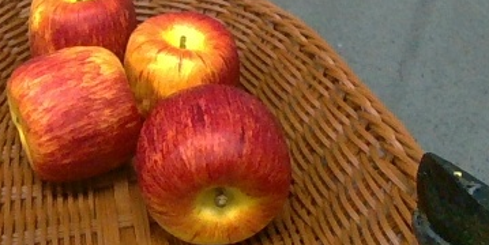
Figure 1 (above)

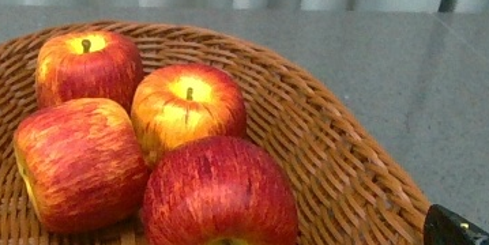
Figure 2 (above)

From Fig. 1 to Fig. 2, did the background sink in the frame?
Yes.
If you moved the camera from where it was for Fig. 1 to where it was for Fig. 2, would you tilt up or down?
Up.
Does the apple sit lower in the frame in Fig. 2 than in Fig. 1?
Yes.
